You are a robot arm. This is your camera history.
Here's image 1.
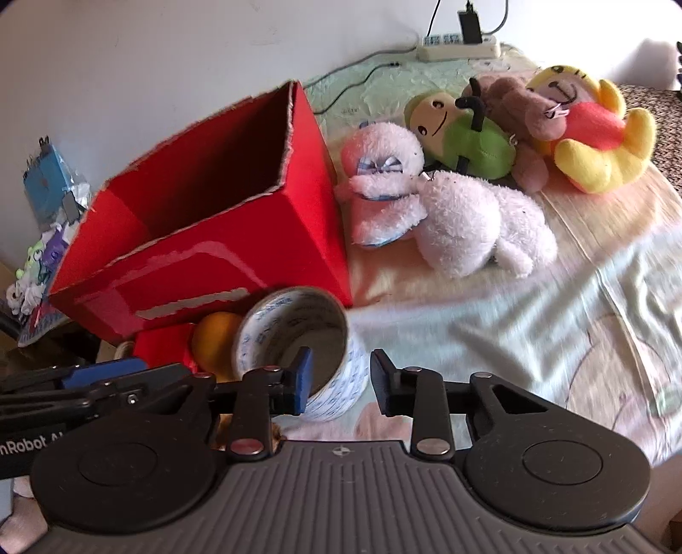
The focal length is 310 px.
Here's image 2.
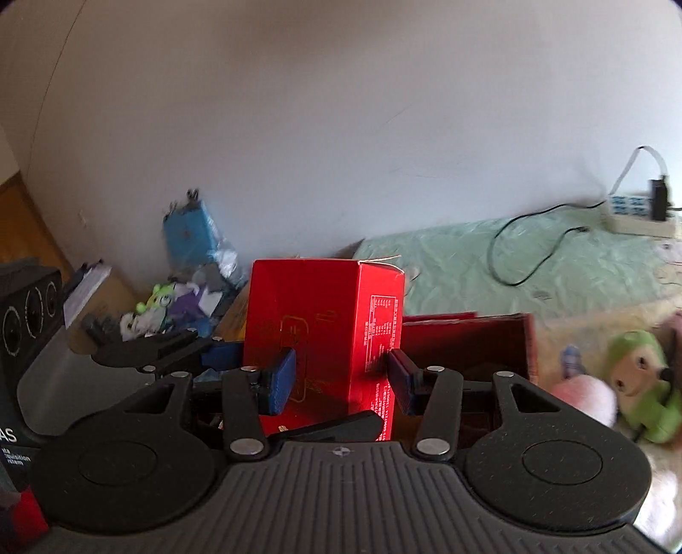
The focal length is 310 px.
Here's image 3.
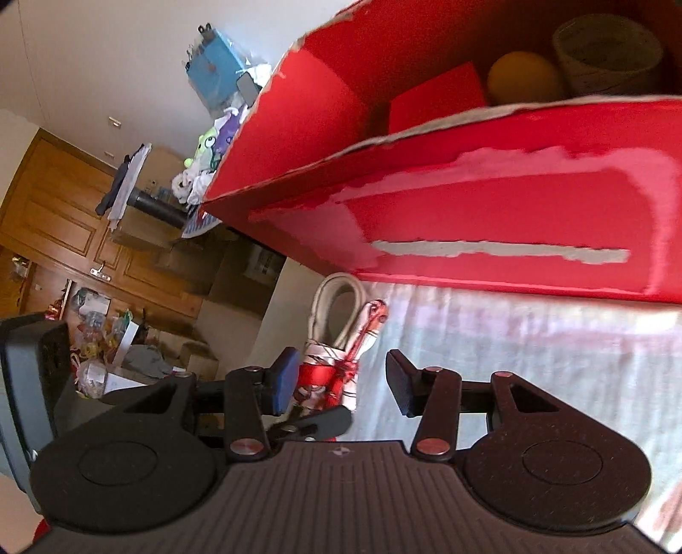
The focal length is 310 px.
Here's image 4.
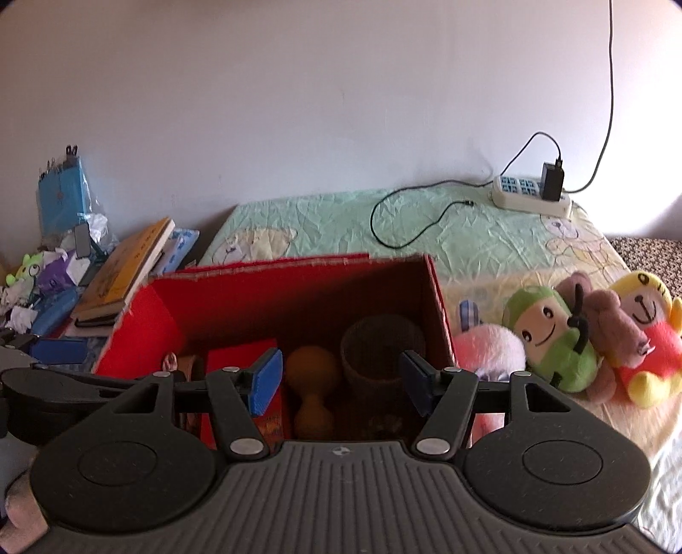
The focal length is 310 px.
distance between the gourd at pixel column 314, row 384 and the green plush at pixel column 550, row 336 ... 9.3 inches
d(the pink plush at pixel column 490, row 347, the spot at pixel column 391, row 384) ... 3.7 inches
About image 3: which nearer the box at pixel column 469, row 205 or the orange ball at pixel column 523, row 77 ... the box
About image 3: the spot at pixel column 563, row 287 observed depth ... 5.1 inches
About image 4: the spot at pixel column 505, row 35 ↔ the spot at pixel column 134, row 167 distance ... 34.6 inches
